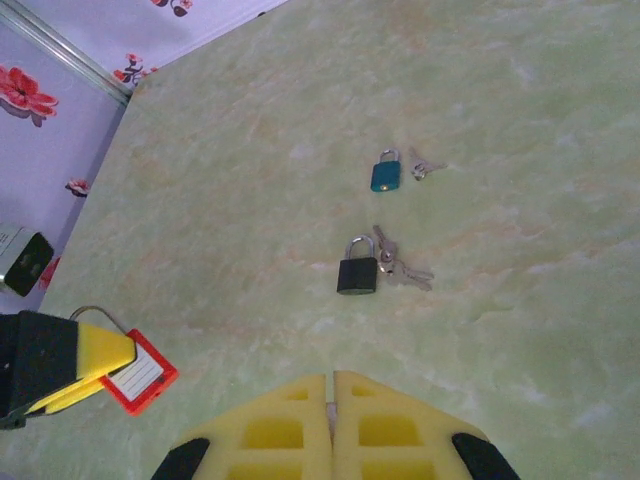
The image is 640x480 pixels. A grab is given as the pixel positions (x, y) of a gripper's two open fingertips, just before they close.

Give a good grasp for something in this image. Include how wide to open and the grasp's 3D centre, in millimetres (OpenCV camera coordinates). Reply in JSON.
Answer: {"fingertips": [[332, 280], [390, 275]], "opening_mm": 54, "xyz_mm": [31, 31, 323]}

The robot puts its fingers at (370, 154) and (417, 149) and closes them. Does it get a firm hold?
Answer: No

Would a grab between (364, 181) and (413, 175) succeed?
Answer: Yes

